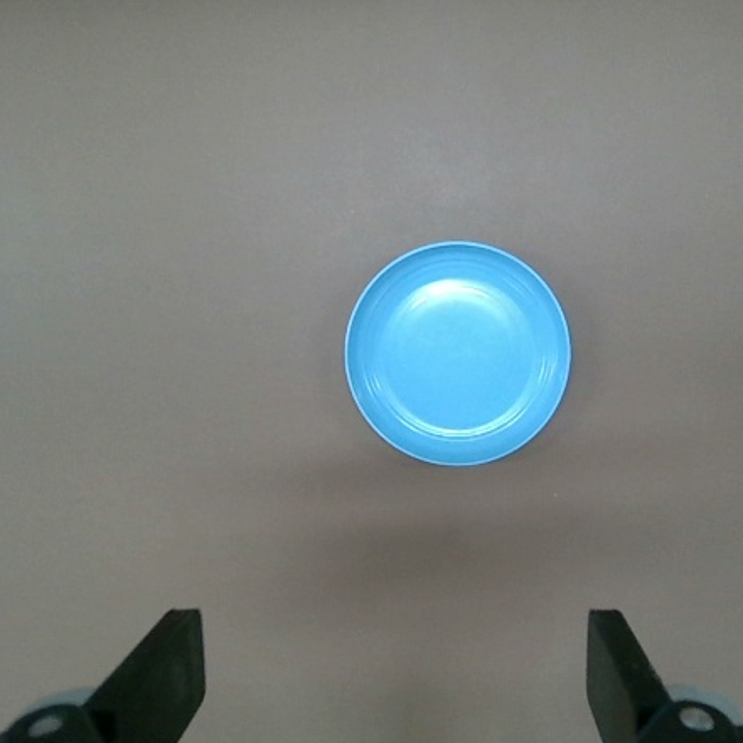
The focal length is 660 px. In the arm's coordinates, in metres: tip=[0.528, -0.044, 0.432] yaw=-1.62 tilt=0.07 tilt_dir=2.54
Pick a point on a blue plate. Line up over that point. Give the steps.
Blue plate: at (457, 352)
Where the gripper would land: (444, 374)
Gap right in the picture ~ 0.011 m
Gap up in the picture ~ 0.020 m
Picture right, in the arm's axes = (cos(yaw), sin(yaw)) = (cos(-1.62), sin(-1.62)) = (-0.049, -0.999)
Picture up, in the arm's axes = (-sin(yaw), cos(yaw)) = (0.999, -0.049)
Move = gap right * picture right + gap up * picture up = 0.011 * (-0.049, -0.999) + 0.020 * (0.999, -0.049) = (0.019, -0.012) m
Goal = tip + move = (0.528, -0.044) + (0.019, -0.012) = (0.547, -0.056) m
Length of the move = sqrt(0.019**2 + (-0.012)**2) = 0.022 m
Lined up before moving (within 0.02 m)? 0.022 >= 0.02, so no
